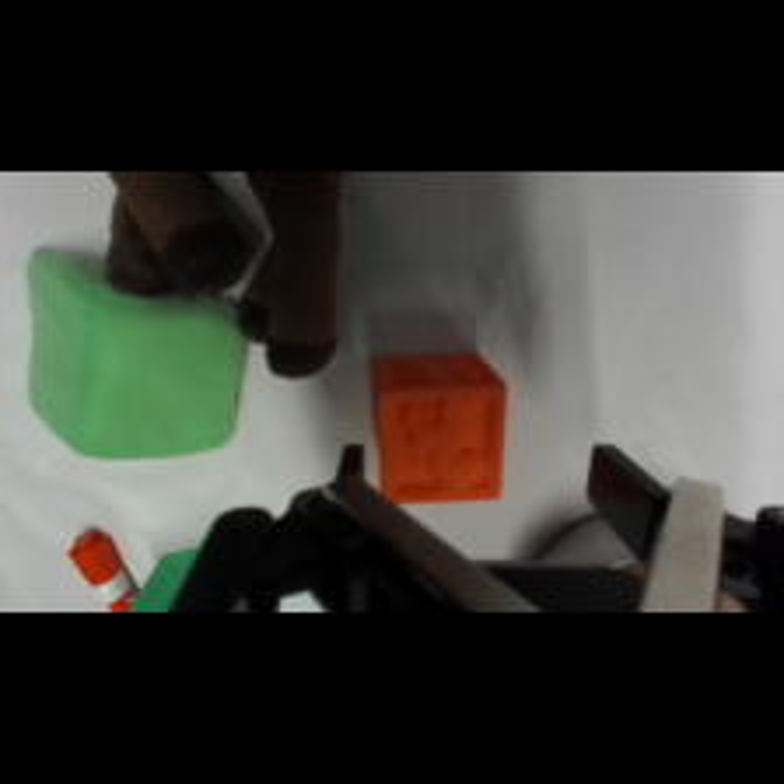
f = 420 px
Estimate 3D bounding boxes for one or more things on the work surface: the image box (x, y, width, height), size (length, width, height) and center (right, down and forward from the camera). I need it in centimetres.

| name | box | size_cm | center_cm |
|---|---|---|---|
| green block | [28, 252, 217, 206] | [9.3, 7.5, 4.7] | [-11.8, -1.3, 19.0] |
| orange cube block | [374, 354, 134, 150] | [5.8, 5.5, 5.1] | [2.0, 1.4, 20.2] |

